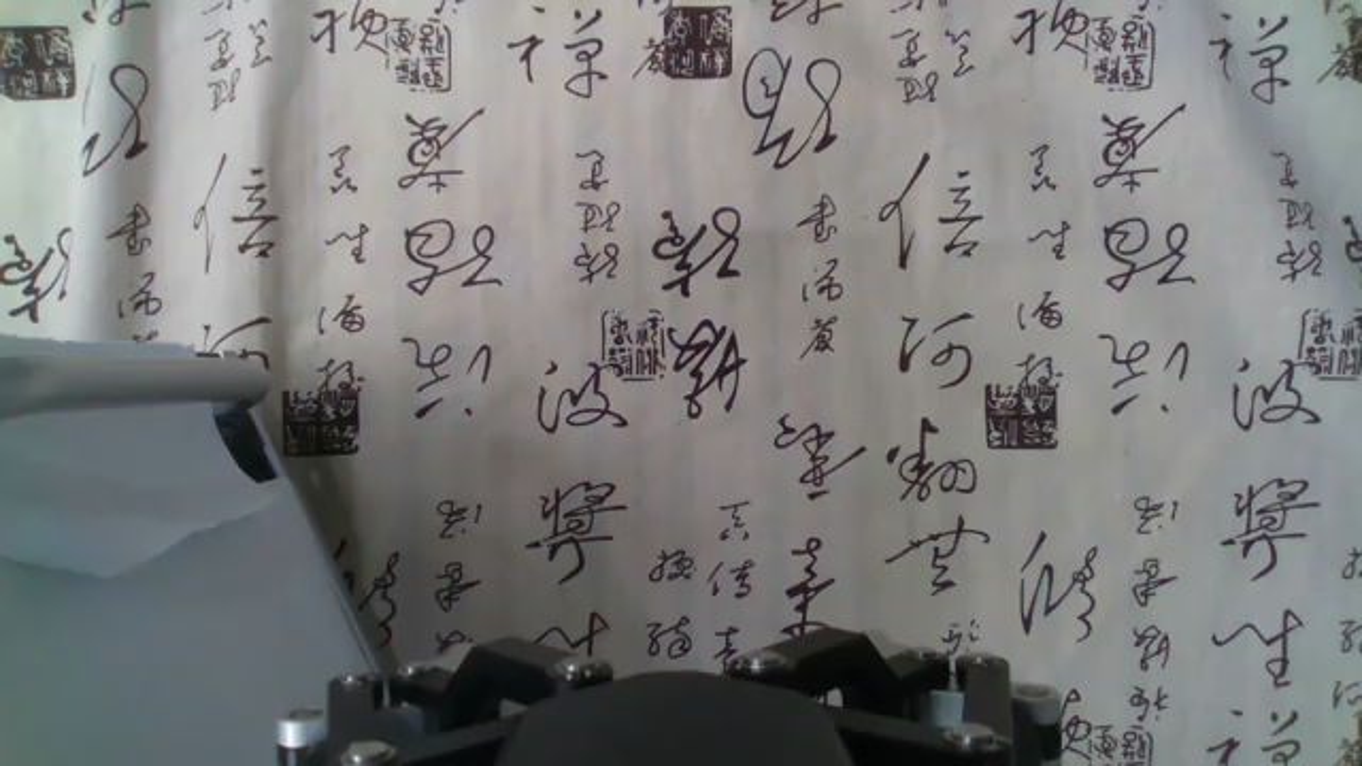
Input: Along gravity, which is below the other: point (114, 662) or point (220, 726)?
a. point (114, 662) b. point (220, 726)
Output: b
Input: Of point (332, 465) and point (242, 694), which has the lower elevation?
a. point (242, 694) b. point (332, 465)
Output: b
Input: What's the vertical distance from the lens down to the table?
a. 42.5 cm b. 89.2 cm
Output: a
